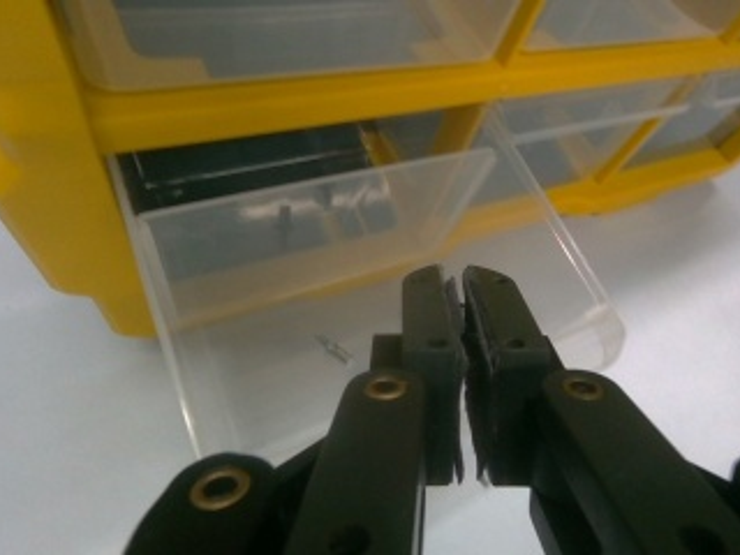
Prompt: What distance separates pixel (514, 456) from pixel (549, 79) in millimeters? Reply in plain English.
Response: Close to 137 mm.

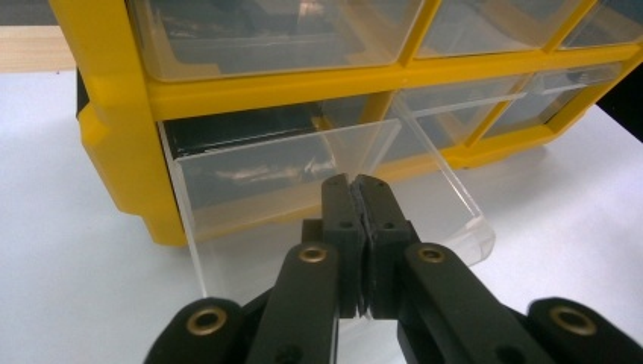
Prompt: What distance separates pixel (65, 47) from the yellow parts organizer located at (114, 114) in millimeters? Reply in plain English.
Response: Close to 286 mm.

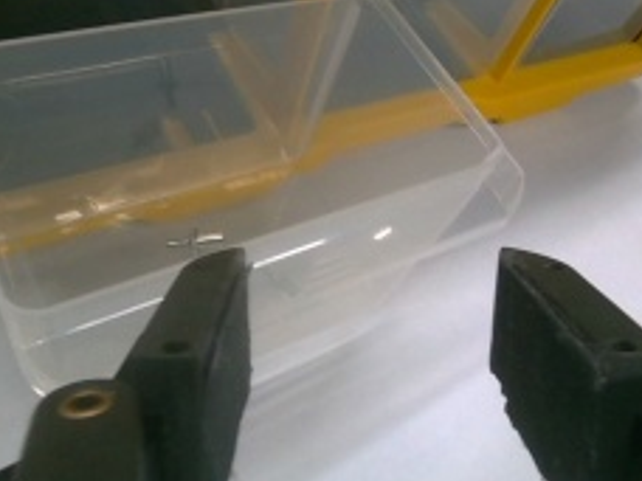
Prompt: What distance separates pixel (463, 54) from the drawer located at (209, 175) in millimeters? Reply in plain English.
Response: Close to 127 mm.

